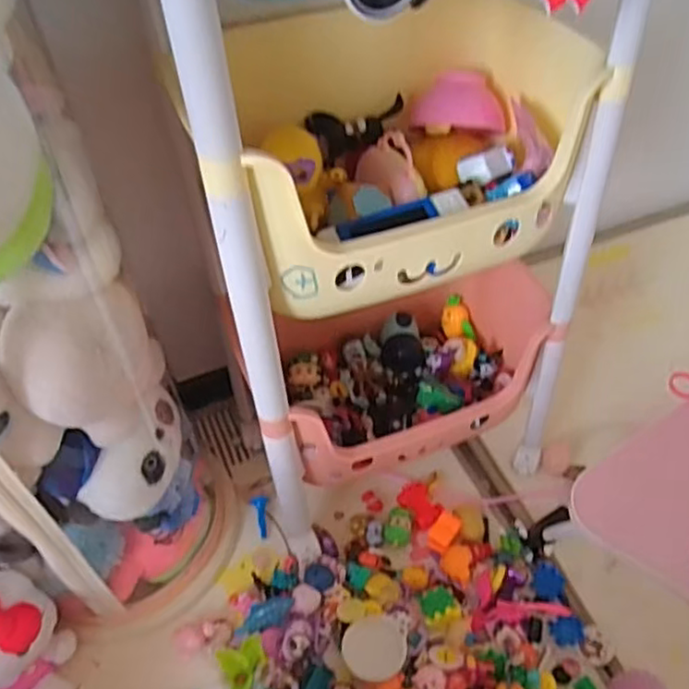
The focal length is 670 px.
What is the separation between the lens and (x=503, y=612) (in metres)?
0.769

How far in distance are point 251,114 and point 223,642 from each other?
1.972ft

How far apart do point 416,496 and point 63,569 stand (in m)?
0.432

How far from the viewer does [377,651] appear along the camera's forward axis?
73.3cm

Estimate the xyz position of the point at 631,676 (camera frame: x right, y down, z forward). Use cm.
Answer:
(31.1, 36.0, 70.0)

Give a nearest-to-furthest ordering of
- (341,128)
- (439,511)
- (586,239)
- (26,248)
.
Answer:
(26,248)
(586,239)
(341,128)
(439,511)

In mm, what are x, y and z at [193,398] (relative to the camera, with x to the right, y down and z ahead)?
(-224, 81, 996)

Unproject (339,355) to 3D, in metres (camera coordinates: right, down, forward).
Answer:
(-0.007, 0.015, 0.939)

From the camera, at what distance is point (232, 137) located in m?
0.467

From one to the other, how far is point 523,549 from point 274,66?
626 millimetres

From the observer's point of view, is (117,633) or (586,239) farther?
(117,633)

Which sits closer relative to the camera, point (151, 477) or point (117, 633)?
point (151, 477)

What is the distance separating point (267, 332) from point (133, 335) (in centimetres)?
12.0

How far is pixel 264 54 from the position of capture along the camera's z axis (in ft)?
2.195

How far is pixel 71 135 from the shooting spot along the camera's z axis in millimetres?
500

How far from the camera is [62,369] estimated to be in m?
0.543

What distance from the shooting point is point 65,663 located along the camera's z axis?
771 mm

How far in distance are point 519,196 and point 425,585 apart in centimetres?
46.8

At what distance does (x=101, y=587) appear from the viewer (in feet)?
2.381

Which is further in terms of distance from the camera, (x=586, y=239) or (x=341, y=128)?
(x=341, y=128)

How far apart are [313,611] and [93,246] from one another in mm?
498

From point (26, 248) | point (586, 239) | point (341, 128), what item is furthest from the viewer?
point (341, 128)

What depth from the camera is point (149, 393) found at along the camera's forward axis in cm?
65.9
